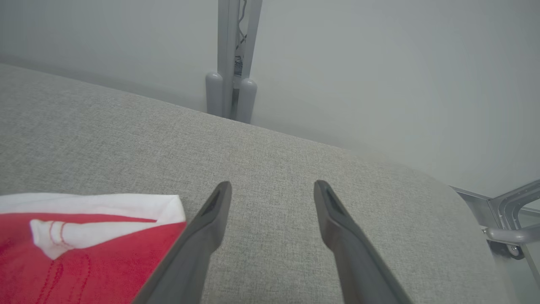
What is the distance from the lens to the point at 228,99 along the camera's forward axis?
545mm

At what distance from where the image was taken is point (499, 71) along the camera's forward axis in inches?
14.42

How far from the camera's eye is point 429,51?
14.59 inches

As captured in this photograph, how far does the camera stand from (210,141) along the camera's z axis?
0.722ft

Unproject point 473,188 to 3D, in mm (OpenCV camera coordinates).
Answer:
(665, 122, 654)

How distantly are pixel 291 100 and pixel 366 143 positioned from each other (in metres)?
0.25

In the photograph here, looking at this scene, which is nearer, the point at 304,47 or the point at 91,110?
the point at 91,110

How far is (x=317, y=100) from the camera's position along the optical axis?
0.51 meters

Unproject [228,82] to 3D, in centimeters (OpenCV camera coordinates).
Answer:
(-9.9, -16.8, 50.8)

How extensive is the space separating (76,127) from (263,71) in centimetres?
37.4

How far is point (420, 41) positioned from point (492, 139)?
1.138 feet

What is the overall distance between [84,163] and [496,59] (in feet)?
2.02

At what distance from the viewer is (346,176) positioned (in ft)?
0.81

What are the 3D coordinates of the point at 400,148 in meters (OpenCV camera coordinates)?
(0.373, -0.007, 0.587)

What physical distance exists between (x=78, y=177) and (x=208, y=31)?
0.36 metres

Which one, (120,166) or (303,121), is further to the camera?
(303,121)

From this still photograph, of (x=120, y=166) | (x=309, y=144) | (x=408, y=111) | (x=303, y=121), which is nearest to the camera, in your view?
(x=120, y=166)

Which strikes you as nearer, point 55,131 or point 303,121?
point 55,131

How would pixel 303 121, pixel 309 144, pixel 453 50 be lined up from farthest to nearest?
pixel 303 121 → pixel 453 50 → pixel 309 144

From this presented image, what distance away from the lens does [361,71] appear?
432 mm

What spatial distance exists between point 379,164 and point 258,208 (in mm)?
189

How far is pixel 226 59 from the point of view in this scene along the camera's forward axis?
1.508 ft

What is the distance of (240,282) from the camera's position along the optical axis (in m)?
0.15
